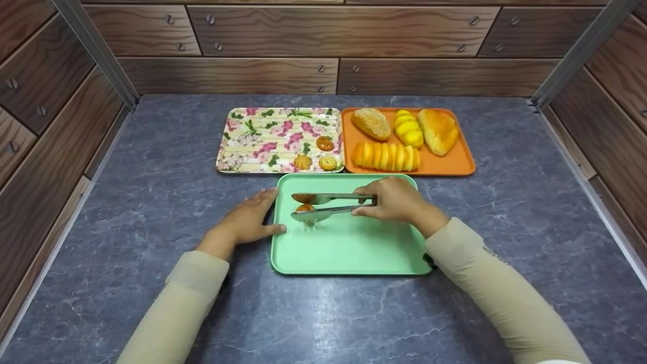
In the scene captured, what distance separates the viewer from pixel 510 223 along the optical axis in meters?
0.568

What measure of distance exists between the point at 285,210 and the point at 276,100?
0.353m

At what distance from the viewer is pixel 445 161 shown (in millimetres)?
650

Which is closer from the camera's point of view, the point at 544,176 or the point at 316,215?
the point at 316,215

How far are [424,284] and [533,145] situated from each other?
1.584 ft

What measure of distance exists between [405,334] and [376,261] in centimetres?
12.3

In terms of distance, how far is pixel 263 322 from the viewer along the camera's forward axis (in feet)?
1.522

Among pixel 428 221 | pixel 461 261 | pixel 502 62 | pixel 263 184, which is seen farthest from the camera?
pixel 502 62

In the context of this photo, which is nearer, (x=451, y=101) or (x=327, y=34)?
(x=327, y=34)

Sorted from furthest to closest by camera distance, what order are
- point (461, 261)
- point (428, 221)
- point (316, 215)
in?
1. point (316, 215)
2. point (428, 221)
3. point (461, 261)

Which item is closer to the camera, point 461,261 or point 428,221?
point 461,261

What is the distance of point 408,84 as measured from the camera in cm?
77.9

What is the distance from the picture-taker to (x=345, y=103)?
765 millimetres

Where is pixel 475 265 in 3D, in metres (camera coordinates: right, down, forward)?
(0.226, 0.124, 0.382)

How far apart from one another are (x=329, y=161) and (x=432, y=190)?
240 millimetres

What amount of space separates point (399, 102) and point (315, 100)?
238 mm

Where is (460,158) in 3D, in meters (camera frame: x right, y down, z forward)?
(0.348, -0.041, 0.651)

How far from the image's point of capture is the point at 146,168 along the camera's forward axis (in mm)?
646

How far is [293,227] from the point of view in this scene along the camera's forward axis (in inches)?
21.87

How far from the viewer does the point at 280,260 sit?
51.4 centimetres

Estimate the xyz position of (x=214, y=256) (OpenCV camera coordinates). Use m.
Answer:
(-0.152, 0.123, 0.422)

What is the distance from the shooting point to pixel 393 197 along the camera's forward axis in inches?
17.92

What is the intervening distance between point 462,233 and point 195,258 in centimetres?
39.8
